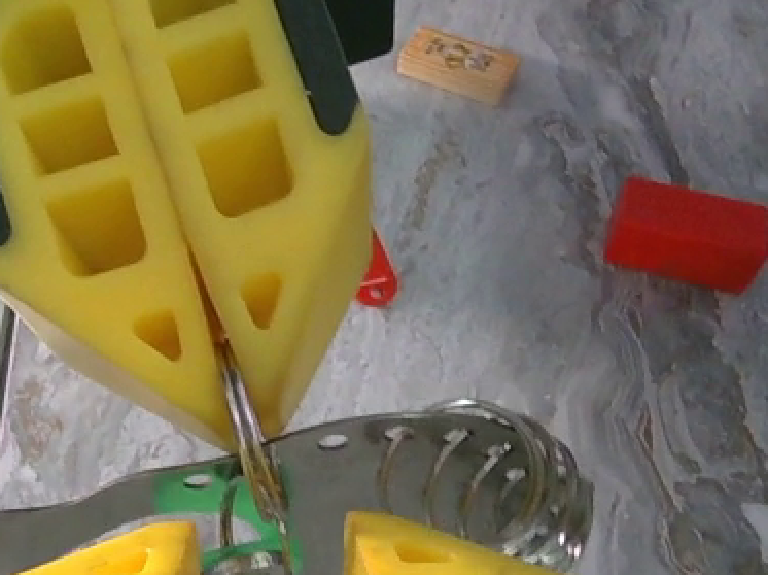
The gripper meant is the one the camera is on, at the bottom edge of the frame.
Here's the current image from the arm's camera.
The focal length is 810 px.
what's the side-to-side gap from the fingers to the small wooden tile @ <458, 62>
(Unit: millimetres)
106 millimetres right to line up with the small wooden tile @ <458, 62>.
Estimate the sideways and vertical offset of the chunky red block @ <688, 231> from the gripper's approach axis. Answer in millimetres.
To line the gripper up with the chunky red block @ <688, 231> in its own frame, it should move 181 millimetres right and 65 millimetres down.
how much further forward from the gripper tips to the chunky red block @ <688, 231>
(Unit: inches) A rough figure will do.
10 inches or so.
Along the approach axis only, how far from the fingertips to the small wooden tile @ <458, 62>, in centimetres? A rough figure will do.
The small wooden tile @ <458, 62>: 37 centimetres.
